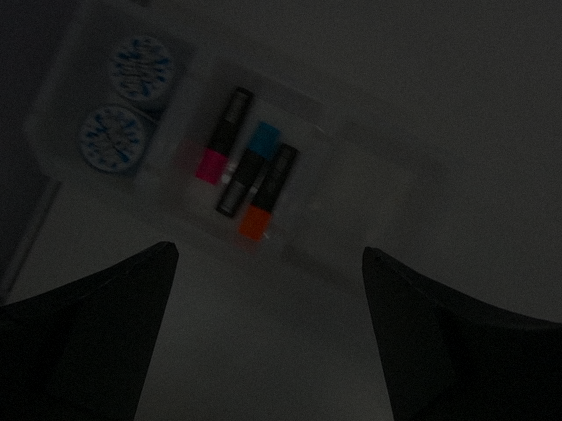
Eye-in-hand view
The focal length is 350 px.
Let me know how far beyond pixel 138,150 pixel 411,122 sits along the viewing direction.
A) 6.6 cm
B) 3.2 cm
A
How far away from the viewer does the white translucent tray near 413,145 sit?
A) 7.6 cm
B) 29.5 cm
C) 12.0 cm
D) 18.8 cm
B
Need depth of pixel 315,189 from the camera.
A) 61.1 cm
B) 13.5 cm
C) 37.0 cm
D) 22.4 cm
C
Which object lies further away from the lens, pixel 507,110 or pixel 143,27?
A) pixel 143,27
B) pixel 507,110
B
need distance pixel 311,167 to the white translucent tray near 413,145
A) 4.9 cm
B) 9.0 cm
B
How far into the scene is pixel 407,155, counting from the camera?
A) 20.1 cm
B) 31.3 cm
B
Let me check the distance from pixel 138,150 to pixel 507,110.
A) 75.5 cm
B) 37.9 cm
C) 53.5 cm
B
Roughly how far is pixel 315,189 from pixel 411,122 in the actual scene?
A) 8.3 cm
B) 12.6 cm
B
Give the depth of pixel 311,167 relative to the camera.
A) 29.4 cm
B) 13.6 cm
A
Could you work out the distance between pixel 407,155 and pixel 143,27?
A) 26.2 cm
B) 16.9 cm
A
